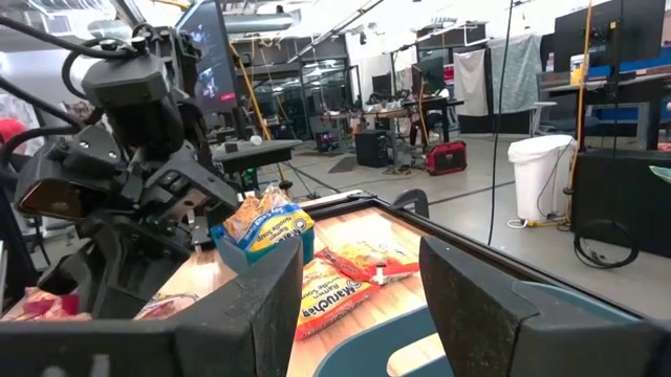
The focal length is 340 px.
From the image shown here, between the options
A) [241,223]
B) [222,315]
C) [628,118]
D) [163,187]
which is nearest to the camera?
[222,315]

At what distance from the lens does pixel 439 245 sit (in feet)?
0.312

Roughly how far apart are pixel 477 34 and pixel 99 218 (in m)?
6.156

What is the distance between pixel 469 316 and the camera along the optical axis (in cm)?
7.4

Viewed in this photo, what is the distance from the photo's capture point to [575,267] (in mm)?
1886

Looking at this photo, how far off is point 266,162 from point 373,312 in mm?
896

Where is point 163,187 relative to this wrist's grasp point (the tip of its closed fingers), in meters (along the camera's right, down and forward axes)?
(-0.138, -0.020, 0.142)

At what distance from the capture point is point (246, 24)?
5110 mm

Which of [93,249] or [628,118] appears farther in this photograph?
[628,118]

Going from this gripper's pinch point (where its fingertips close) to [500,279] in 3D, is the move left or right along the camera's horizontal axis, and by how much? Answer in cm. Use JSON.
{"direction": "right", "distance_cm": 2.6}

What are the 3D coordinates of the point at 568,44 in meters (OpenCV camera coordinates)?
(1.773, -1.102, 2.528)

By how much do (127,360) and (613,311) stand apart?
10.47 inches

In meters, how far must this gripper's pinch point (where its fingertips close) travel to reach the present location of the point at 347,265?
0.371

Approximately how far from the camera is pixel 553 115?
11.648ft

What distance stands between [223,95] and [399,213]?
31.94 inches

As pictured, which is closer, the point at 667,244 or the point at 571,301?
the point at 571,301

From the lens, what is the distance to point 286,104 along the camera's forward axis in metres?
5.626

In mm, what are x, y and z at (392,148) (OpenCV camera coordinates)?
(830, -597, 4782)

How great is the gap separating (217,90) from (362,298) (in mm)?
1037

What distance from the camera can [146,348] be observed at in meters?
0.034

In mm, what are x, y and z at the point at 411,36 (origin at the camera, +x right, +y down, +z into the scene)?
(1269, -2520, 5502)

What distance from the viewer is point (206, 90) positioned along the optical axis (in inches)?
50.12

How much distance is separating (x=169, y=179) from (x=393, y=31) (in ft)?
19.668

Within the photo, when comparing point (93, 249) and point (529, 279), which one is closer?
point (93, 249)

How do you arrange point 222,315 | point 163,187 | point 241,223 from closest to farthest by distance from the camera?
point 222,315, point 163,187, point 241,223

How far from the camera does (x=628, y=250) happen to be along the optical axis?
1943mm

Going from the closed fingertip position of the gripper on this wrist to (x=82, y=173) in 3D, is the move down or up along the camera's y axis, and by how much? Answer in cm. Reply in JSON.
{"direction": "up", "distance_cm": 3.1}
